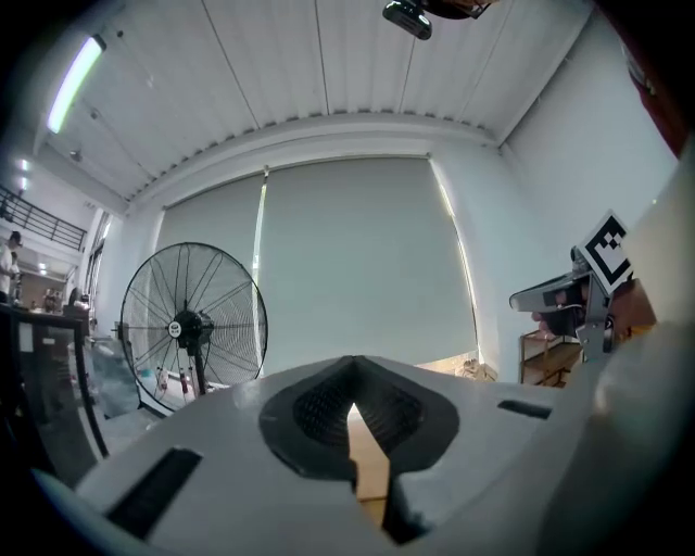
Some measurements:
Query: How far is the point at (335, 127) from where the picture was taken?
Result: About 49.4in.
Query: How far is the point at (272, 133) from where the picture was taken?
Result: About 48.7in.
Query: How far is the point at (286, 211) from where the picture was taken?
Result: About 53.4in.
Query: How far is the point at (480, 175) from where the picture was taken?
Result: About 47.3in.
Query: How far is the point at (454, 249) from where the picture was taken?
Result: About 49.2in.
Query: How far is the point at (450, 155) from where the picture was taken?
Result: About 49.1in.
